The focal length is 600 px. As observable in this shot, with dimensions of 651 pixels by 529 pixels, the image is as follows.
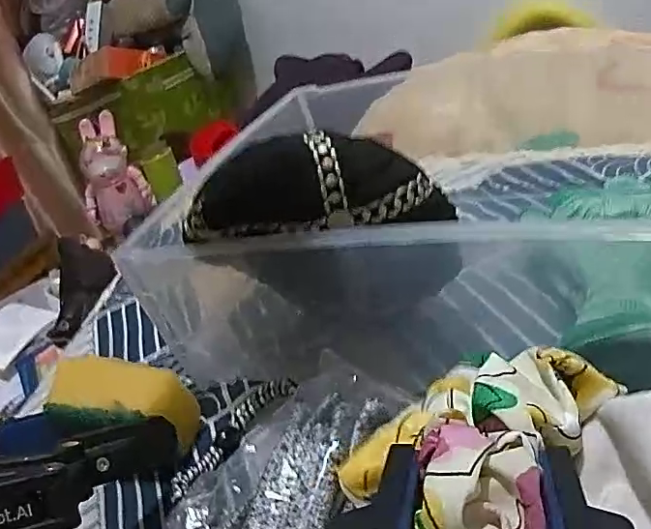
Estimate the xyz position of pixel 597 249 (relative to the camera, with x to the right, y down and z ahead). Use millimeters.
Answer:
(68, -4, 139)

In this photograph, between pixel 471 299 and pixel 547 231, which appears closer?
pixel 547 231

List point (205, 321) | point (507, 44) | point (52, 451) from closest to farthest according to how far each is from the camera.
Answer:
point (52, 451) → point (205, 321) → point (507, 44)

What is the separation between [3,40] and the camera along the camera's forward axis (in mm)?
1616

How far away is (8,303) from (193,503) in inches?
35.46

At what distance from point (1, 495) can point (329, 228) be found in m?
0.13

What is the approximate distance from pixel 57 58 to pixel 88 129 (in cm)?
88.1

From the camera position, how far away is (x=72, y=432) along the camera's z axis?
236mm

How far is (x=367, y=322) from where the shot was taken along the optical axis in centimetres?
19.7

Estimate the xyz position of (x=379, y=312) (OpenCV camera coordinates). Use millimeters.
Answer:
(17, 15, 191)

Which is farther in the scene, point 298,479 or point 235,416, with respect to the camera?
point 235,416

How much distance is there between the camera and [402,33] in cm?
159.3

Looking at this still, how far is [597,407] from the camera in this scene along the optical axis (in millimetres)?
116

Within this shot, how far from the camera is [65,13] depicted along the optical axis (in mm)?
1770

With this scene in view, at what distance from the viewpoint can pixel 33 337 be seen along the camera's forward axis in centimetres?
80.6

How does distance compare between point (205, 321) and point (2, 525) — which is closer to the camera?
point (2, 525)

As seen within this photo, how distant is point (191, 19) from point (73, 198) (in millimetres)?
644

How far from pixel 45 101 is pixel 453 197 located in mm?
1746

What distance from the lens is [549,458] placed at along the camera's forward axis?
0.327ft

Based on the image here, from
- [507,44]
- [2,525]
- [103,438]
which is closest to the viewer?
[2,525]

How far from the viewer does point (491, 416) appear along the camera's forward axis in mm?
113

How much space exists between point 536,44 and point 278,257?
696mm

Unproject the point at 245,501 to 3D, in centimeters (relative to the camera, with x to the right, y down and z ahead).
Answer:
(-2.6, 6.8, 16.6)
